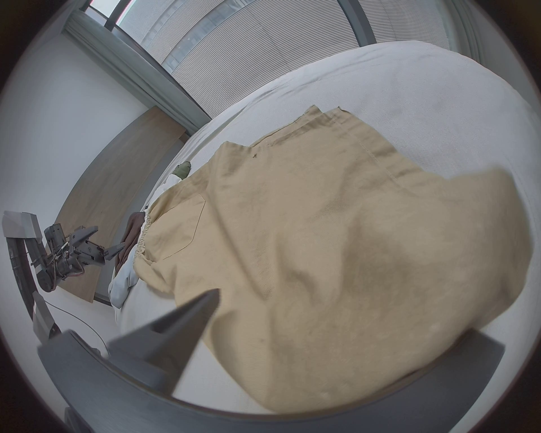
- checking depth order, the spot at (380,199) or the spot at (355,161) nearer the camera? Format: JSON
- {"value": "spot at (380,199)"}
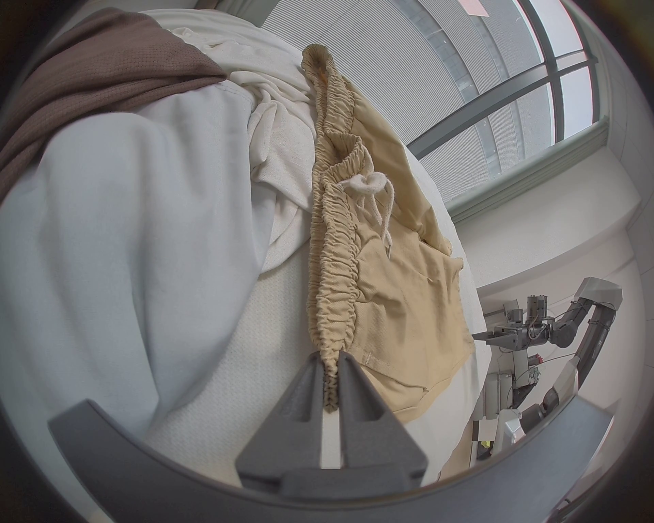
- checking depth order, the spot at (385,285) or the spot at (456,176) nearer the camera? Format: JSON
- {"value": "spot at (385,285)"}
